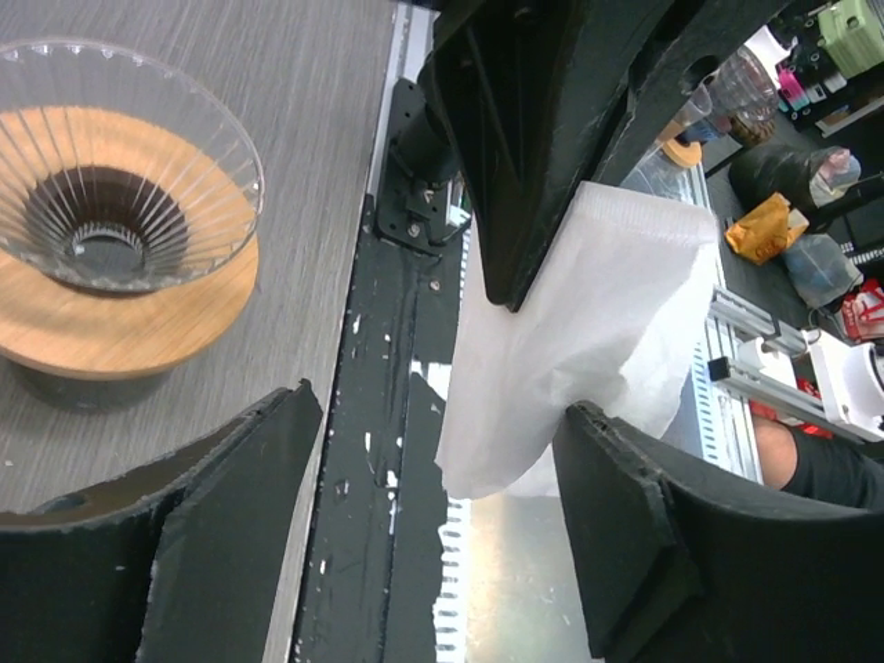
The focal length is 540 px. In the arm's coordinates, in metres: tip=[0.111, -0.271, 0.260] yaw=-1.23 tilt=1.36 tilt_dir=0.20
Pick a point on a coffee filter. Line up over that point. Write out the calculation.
Coffee filter: at (608, 318)
Going straight down, the gripper lands at: (228, 507)
Error right in the picture ≈ 0.025 m
Error up in the picture ≈ 0.013 m
Picture right, in the arm's axes = (cos(yaw), sin(yaw)) = (cos(-1.23), sin(-1.23)) = (0.334, -0.942)
Picture up, in the arm's axes = (-sin(yaw), cos(yaw)) = (0.942, 0.334)
Move = error right · picture right + error up · picture up = 0.025 · (0.334, -0.942) + 0.013 · (0.942, 0.334) = (0.021, -0.019) m
Target = tip + move = (0.111, -0.271) + (0.021, -0.019) = (0.132, -0.290) m
Length of the move = √(0.021² + (-0.019)²) = 0.028 m
Lined up before moving (within 0.02 m)? 0.028 ≥ 0.02, so no
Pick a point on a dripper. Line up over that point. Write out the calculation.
Dripper: at (256, 180)
Going straight down, the gripper lands at: (228, 507)
Error right in the picture ≈ -0.047 m (as if seen from straight overhead; perspective puts the point's pixel right of the landing spot)
Error up in the picture ≈ 0.096 m
Picture right, in the arm's axes = (cos(yaw), sin(yaw)) = (cos(-1.23), sin(-1.23)) = (0.334, -0.942)
Picture up, in the arm's axes = (-sin(yaw), cos(yaw)) = (0.942, 0.334)
Move = error right · picture right + error up · picture up = -0.047 · (0.334, -0.942) + 0.096 · (0.942, 0.334) = (0.075, 0.076) m
Target = tip + move = (0.111, -0.271) + (0.075, 0.076) = (0.186, -0.195) m
Length of the move = √(0.075² + 0.076²) = 0.107 m
Lined up before moving (within 0.02 m)? 0.107 ≥ 0.02, so no
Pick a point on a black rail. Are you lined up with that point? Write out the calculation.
Black rail: at (359, 456)
Going straight down, the gripper lands at: (228, 507)
Error right in the picture ≈ 0.087 m
Error up in the picture ≈ 0.042 m
Picture right, in the arm's axes = (cos(yaw), sin(yaw)) = (cos(-1.23), sin(-1.23)) = (0.334, -0.942)
Picture up, in the arm's axes = (-sin(yaw), cos(yaw)) = (0.942, 0.334)
Move = error right · picture right + error up · picture up = 0.087 · (0.334, -0.942) + 0.042 · (0.942, 0.334) = (0.069, -0.068) m
Target = tip + move = (0.111, -0.271) + (0.069, -0.068) = (0.180, -0.339) m
Length of the move = √(0.069² + (-0.068)²) = 0.097 m
Lined up (within 0.02 m)? 0.097 ≥ 0.02, so no
